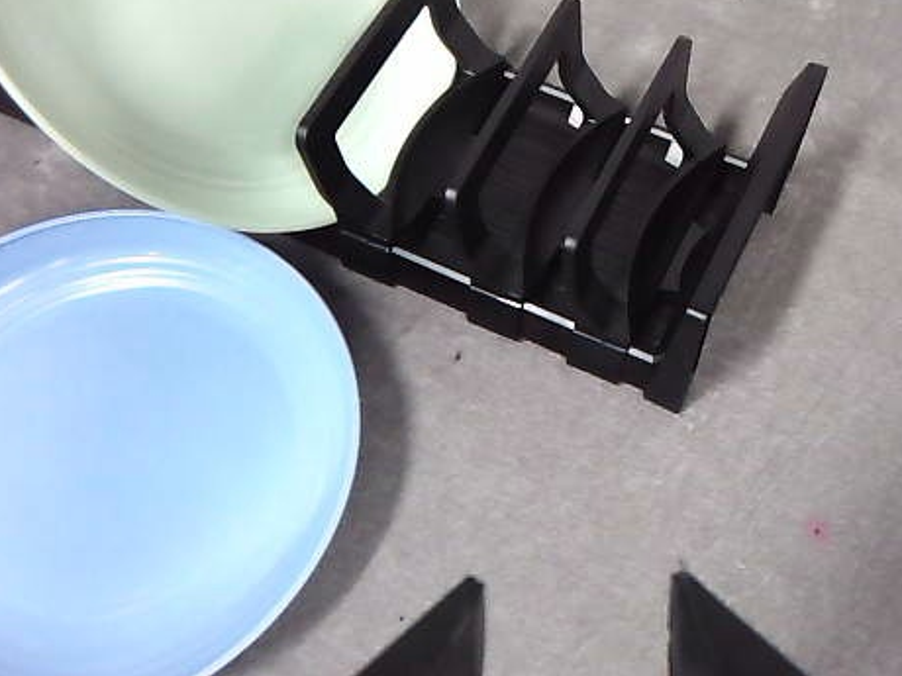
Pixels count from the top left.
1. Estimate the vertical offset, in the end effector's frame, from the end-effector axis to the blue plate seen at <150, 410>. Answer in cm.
down by 6 centimeters
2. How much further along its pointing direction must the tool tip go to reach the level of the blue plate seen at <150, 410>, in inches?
9 inches
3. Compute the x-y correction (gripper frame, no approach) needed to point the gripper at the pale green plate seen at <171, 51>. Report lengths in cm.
left by 15 centimeters, up by 7 centimeters
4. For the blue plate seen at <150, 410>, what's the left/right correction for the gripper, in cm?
left by 17 centimeters
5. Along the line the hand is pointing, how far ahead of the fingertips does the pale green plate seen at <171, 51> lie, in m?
0.26 meters
